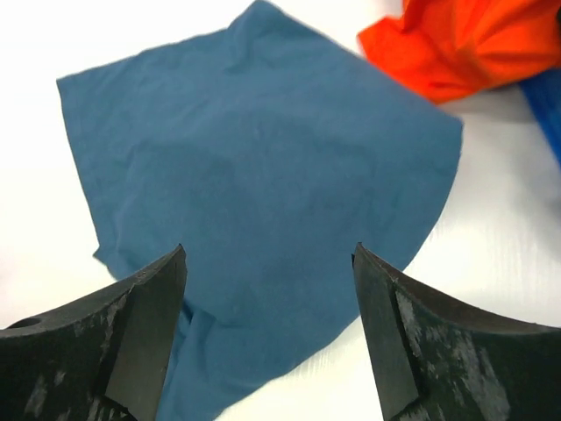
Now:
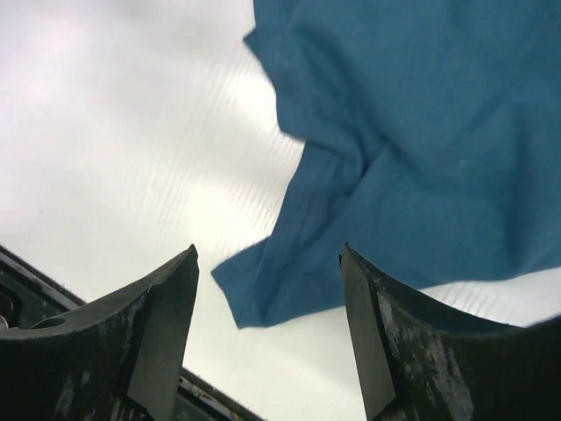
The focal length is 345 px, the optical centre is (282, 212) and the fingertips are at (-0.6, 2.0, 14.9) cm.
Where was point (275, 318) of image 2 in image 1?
out of view
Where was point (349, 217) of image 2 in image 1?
[184, 360]
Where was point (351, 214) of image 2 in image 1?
[184, 357]
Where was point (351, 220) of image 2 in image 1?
[187, 363]
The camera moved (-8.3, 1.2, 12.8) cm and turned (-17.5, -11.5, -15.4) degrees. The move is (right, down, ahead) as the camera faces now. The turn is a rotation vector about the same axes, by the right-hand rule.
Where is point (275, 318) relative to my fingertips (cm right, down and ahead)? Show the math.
In image 1: out of view, so can't triangulate
Estimated depth: about 24.3 cm
Right of the camera = (x - centre x) * depth / focal length = (275 - 282) * 24.3 / 345 = -0.5 cm
Down from the camera = (y - centre y) * depth / focal length = (318 - 212) * 24.3 / 345 = 7.5 cm
From the fingertips = (right, down, depth) - fingertips = (-0.5, 7.5, 24.3) - (-0.6, 2.0, 14.9) = (0.1, 5.5, 9.4) cm
Is that point where the fingertips would close? no
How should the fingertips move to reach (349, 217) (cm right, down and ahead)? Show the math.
In image 1: (184, 360)
Lens distortion: small
Corrected for the turn = (184, 360) rotated by (17.5, 11.5, 15.4) degrees = (241, 225)
Shift in x = 241 - 349 = -108 px
Pixels from centre = 241 - 282 = -41 px
Depth = (focal length * move right - pixels from centre * move ahead) / shift = (345 * (-8.3) - (-41) * 12.8) / (-108) = (-2863.5 - (-524.8)) / (-108) = -2338.7 / (-108) = 21.7 cm
Right of the camera = (x - centre x) * depth / focal length = (349 - 282) * 21.7 / 345 = 4.2 cm
Down from the camera = (y - centre y) * depth / focal length = (217 - 212) * 21.7 / 345 = 0.3 cm
From the fingertips = (right, down, depth) - fingertips = (4.2, 0.3, 21.7) - (-0.6, 2.0, 14.9) = (4.8, -1.7, 6.8) cm
Is that point where the fingertips would close? no
